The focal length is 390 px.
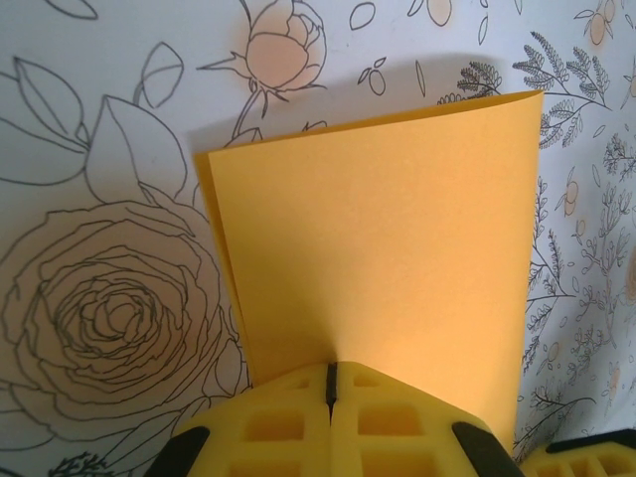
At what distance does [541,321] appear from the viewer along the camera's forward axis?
0.156m

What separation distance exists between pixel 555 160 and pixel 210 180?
128 millimetres

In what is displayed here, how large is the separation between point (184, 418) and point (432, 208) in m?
0.071

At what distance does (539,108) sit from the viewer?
4.76 inches

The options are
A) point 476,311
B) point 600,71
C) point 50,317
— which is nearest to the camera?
point 50,317

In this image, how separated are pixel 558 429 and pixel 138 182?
0.218m

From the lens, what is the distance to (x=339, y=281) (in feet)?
0.280

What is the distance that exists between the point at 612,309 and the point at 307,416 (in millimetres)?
207

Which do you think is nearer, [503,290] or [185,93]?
[185,93]

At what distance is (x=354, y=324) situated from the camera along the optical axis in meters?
0.091

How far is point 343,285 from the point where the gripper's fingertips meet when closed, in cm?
2.5

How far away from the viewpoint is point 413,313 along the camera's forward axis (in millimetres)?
101

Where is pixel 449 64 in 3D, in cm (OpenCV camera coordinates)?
(3.3, -4.6, 10.0)

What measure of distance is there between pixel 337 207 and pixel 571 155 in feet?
0.386

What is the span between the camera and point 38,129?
0.179 feet

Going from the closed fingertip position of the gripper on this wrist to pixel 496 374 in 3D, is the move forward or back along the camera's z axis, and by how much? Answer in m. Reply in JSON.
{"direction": "forward", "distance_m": 0.042}

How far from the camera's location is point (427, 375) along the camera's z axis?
0.113 m

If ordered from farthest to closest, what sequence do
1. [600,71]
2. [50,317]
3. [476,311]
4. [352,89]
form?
[600,71] → [476,311] → [352,89] → [50,317]

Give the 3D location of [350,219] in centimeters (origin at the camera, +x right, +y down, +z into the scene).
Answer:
(0.6, -0.4, 8.2)

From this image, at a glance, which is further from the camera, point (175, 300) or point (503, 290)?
point (503, 290)

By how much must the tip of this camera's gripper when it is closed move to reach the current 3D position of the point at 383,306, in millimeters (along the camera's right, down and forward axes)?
(13, -18, 1)

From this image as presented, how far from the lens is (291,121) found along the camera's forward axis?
0.253 ft

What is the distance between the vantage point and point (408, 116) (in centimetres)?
8.9

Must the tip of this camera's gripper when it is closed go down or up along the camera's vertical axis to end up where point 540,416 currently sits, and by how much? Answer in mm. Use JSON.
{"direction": "down", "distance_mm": 45}

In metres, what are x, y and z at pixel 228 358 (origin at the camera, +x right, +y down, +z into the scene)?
(-0.019, 0.024, 0.078)

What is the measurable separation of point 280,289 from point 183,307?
0.063ft

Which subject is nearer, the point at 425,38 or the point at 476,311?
the point at 425,38
